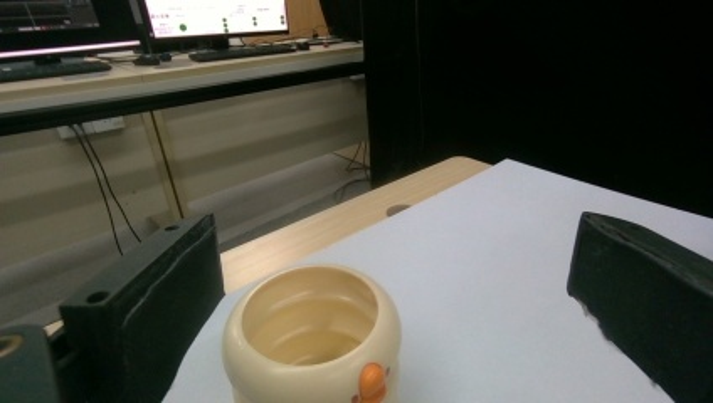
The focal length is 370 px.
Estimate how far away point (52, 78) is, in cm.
114.1
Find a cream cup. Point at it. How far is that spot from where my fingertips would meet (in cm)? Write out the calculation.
Where the fingertips would meet: at (387, 225), depth ≈ 11.4 cm
Cream cup: at (313, 331), depth ≈ 26.0 cm
Forward = object depth − fingertip depth = 26.0 − 11.4 = 14.6 cm
Right of the fingertips ≈ -4.0 cm
Down from the fingertips ≈ 8.5 cm
Straight-line distance = √(forward² + right² + down²) = √(14.6² + (-4.0)² + 8.5²) = 17.4 cm
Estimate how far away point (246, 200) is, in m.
1.757
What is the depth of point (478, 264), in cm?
39.4
